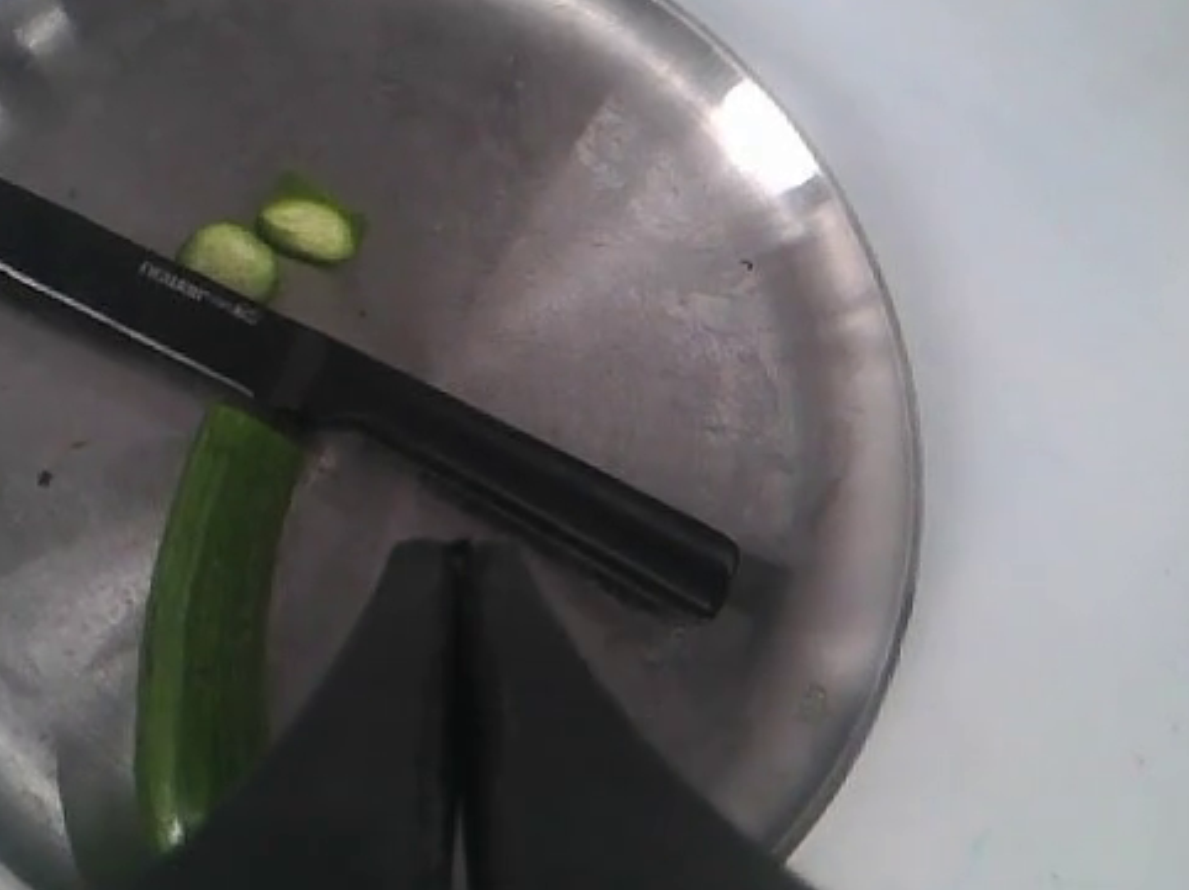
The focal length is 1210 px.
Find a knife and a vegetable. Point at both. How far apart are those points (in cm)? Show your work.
Knife: pixel (307, 375), depth ≈ 27.6 cm
Vegetable: pixel (203, 647), depth ≈ 24.5 cm
Gap in the image plane ≈ 5.6 cm
Depth gap = 27.6 − 24.5 = 3.1 cm
Straight-line distance = √(gap in the image plane² + depth gap²) = √(5.6² + 3.1²) = 6.4 cm
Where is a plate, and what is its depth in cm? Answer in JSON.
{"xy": [613, 250], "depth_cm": 31.5}
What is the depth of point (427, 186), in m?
0.31
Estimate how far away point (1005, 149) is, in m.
0.37
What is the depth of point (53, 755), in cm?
24.6
